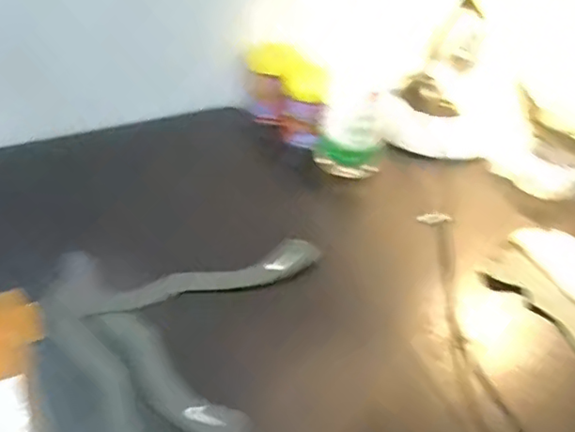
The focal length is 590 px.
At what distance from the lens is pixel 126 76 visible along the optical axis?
0.810 m

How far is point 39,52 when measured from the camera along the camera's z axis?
0.664 metres

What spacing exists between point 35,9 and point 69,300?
0.313 metres

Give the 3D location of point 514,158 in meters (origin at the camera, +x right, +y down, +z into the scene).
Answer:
(0.268, -0.068, 0.696)

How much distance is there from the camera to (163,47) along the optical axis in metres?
0.830

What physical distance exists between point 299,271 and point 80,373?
0.688 feet

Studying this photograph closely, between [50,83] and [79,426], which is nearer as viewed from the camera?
[79,426]

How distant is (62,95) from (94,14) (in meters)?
0.111

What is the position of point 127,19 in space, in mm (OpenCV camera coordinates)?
(-203, -250, 747)

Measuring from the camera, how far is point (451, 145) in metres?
0.695

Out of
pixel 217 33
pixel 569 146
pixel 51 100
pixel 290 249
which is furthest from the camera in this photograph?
pixel 217 33

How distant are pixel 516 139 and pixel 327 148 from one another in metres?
0.232

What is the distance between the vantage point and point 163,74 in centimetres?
86.2

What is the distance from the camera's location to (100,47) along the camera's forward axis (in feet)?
2.423

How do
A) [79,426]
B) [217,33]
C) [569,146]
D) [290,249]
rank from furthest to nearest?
[217,33] → [569,146] → [290,249] → [79,426]

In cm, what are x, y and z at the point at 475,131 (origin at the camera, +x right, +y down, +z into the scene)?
(22.5, -10.2, 70.5)

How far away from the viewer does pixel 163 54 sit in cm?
83.8

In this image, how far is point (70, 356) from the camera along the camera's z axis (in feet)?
1.599

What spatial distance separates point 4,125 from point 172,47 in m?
0.259

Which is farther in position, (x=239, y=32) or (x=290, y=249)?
(x=239, y=32)

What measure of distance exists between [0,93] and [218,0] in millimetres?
346

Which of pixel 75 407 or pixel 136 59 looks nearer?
pixel 75 407

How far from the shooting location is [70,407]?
1.500ft
